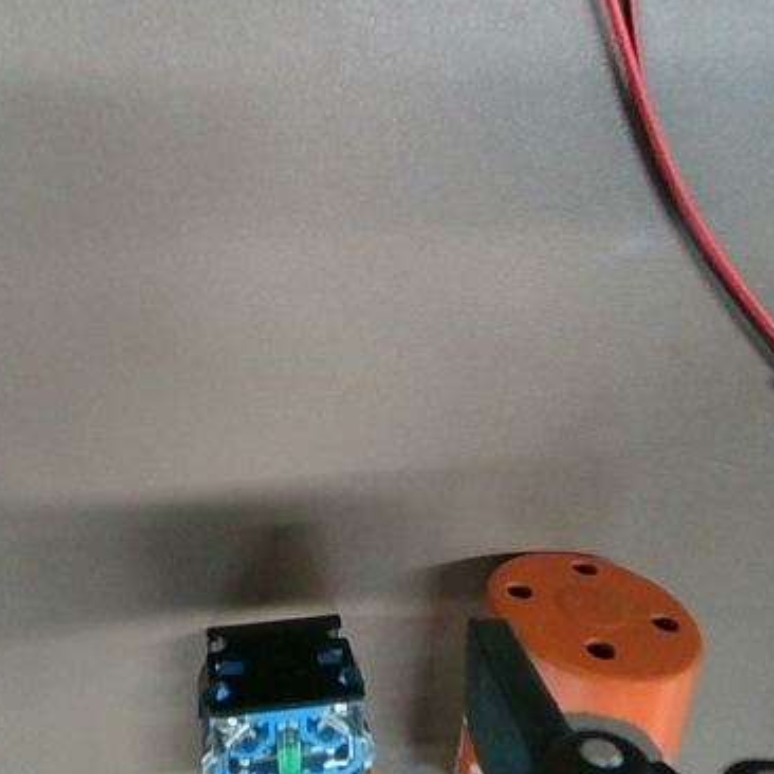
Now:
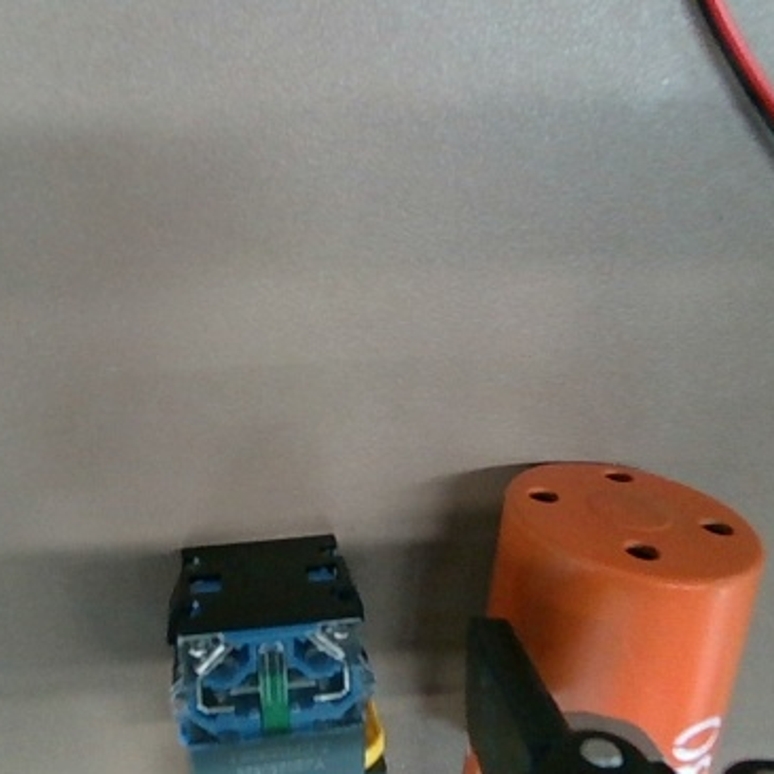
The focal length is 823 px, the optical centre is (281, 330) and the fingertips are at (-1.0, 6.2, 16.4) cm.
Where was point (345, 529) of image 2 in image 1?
[349, 612]
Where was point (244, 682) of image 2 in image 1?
[265, 752]
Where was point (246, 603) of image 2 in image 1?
[265, 687]
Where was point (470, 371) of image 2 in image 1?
[459, 479]
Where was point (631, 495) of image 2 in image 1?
[594, 590]
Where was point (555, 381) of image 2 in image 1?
[531, 485]
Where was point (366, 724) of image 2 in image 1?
out of view
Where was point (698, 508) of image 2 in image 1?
[651, 602]
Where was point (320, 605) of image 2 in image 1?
[328, 687]
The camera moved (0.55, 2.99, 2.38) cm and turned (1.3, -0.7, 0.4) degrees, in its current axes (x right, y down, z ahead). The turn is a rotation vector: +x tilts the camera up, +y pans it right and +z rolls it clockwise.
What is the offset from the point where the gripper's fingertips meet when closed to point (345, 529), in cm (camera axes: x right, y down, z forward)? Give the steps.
Match in image 1: (349, 612)
Lens distortion: small
Without the rotation = (349, 612) rotated by (-1.3, 0.7, -0.4) degrees = (362, 633)
Disparity in y = 633 - 529 = 104 px
Pixels from centre = 633 - 330 = 303 px
Depth = (focal length * move down - pixels from centre * move ahead) / disparity = (823 * 2.99 - 303 * 2.38) / 104 = (2460.77 - 721.14) / 104 = 1739.63 / 104 = 16.7 cm
Right of the camera = (x - centre x) * depth / focal length = (345 - 281) * 16.7 / 823 = 1.3 cm
Down from the camera = (y - centre y) * depth / focal length = (529 - 330) * 16.7 / 823 = 4.0 cm
From the fingertips = (right, down, depth) - fingertips = (1.3, 4.0, 16.7) - (-1.0, 6.2, 16.4) = (2.3, -2.2, 0.3) cm
Between the fingers? no
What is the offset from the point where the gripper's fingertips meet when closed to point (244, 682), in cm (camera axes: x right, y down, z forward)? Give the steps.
Match in image 1: (265, 752)
Lens distortion: small
Without the rotation = (265, 752) rotated by (-1.3, 0.7, -0.4) degrees = (278, 776)
Disparity in y = 776 - 682 = 94 px
Pixels from centre = 776 - 330 = 446 px
Depth = (focal length * move down - pixels from centre * move ahead) / disparity = (823 * 2.99 - 446 * 2.38) / 94 = (2460.77 - 1061.48) / 94 = 1399.29 / 94 = 14.9 cm
Right of the camera = (x - centre x) * depth / focal length = (244 - 281) * 14.9 / 823 = -0.7 cm
Down from the camera = (y - centre y) * depth / focal length = (682 - 330) * 14.9 / 823 = 6.4 cm
From the fingertips = (right, down, depth) - fingertips = (-0.7, 6.4, 14.9) - (-1.0, 6.2, 16.4) = (0.3, 0.2, -1.5) cm
Between the fingers? yes
